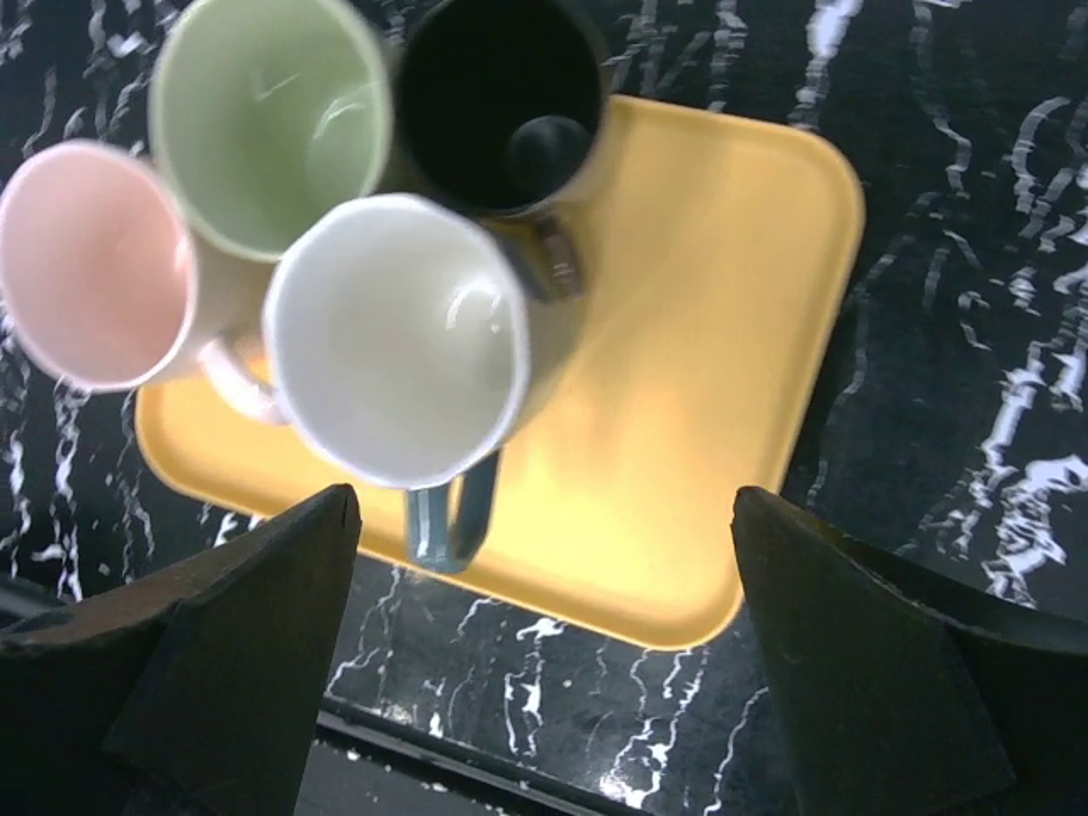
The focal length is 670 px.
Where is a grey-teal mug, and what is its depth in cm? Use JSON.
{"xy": [400, 340], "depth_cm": 21.6}
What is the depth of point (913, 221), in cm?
25.5
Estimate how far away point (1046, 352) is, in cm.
25.2
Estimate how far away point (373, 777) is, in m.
0.353
